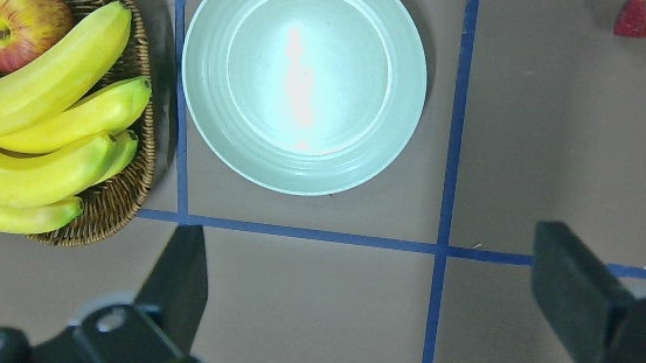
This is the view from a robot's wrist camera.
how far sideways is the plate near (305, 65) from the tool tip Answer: Left by 0.037 m.
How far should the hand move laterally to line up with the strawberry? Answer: Right by 0.202 m.
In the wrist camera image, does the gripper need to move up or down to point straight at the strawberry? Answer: Up.
